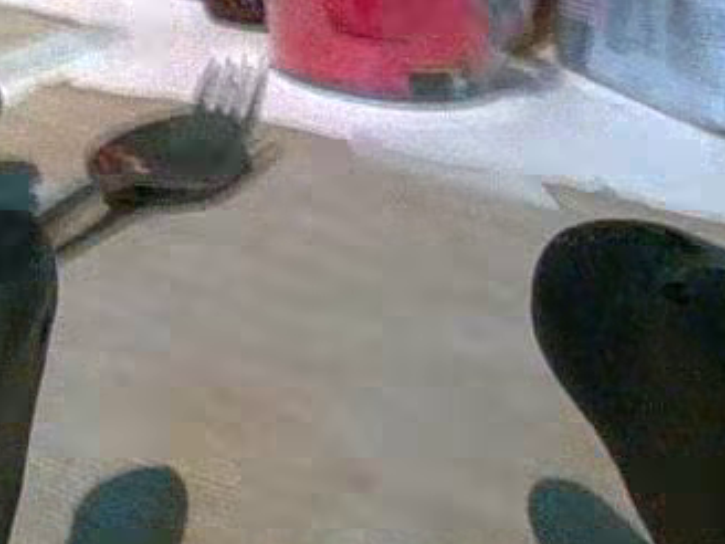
Query: Need the farther of the spot at pixel 1,166 and the spot at pixel 566,140 from the camera.
A: the spot at pixel 1,166
B: the spot at pixel 566,140
Result: B
Query: From the camera, how far is the spot at pixel 606,45?
A: 77.7 centimeters
B: 43.2 centimeters
C: 24.0 centimeters
Result: B
Query: Tell me the distance from the camera to the spot at pixel 91,480.
A: 14.4 centimeters
B: 6.9 centimeters
C: 3.3 centimeters
Result: A
Query: If you measured straight from the spot at pixel 1,166 to the spot at pixel 664,80 with a ruler, what would you get?
A: 54.6 centimeters
B: 28.7 centimeters
Result: B
Query: Do you think the spot at pixel 348,7 or the spot at pixel 664,80 is closer to the camera?
A: the spot at pixel 664,80
B: the spot at pixel 348,7
Result: B
Query: Estimate how far from the lens the spot at pixel 520,527 is.
A: 5.3 centimeters
B: 15.0 centimeters
C: 8.9 centimeters
D: 25.3 centimeters
Result: B
